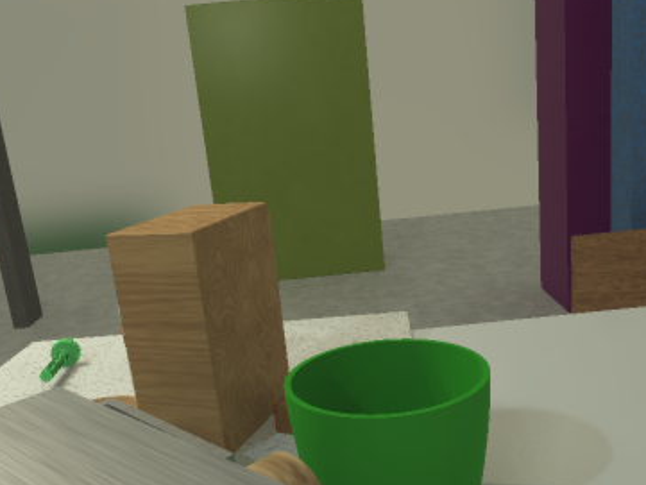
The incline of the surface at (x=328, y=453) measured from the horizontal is 85 deg.
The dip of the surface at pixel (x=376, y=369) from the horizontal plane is 86 deg.
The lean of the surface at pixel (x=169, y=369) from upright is 0 deg.
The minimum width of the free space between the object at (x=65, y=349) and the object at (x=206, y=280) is 17.5 centimetres.
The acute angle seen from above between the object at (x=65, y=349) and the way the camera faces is 2 deg.
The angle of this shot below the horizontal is 11 deg.
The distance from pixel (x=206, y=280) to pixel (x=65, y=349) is 33.1 centimetres.
